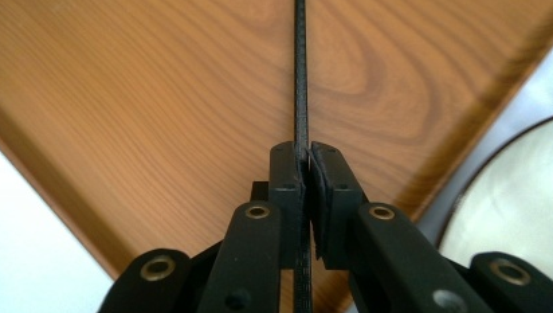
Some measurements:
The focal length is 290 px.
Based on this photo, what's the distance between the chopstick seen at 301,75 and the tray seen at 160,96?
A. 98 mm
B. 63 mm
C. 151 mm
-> B.
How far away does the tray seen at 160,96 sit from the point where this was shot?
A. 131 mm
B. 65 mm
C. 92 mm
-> A.
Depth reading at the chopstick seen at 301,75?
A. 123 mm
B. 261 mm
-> A.
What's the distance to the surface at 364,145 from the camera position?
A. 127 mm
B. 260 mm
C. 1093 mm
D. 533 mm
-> A.
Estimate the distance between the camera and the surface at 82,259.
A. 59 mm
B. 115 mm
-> B.
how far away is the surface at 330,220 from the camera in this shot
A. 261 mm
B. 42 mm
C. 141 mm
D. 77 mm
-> D.
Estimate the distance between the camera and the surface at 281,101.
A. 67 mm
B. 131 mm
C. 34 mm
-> B.
